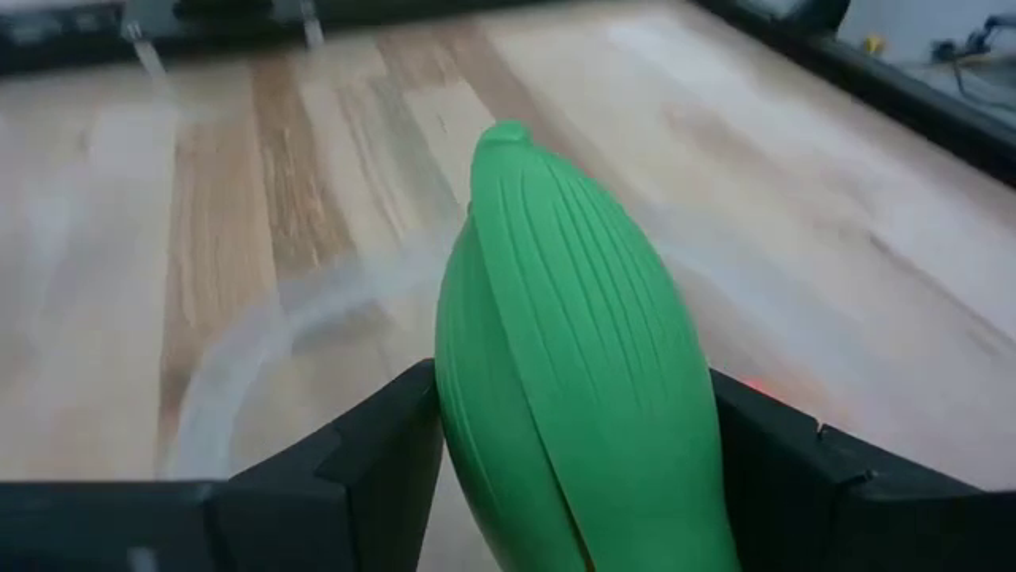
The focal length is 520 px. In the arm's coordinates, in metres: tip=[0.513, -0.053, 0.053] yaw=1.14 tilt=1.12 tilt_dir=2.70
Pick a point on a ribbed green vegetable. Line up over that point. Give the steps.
Ribbed green vegetable: pixel (577, 390)
Spot straight below the gripper: (560, 378)
Gap right in the picture ≈ -0.003 m
Gap up in the picture ≈ -0.023 m
Picture right, in the arm's axes = (cos(yaw), sin(yaw)) = (cos(1.14), sin(1.14)) = (0.418, 0.909)
Picture up, in the arm's axes = (-sin(yaw), cos(yaw)) = (-0.909, 0.418)
Move = gap right × picture right + gap up × picture up = -0.003 × (0.418, 0.909) + (-0.023) × (-0.909, 0.418) = (0.020, -0.012) m
Goal = tip + move = (0.513, -0.053) + (0.020, -0.012) = (0.533, -0.065) m
Length of the move = √(0.020² + (-0.012)²) = 0.023 m
Lined up before the move (within 0.02 m)? 0.023 ≥ 0.02, so no
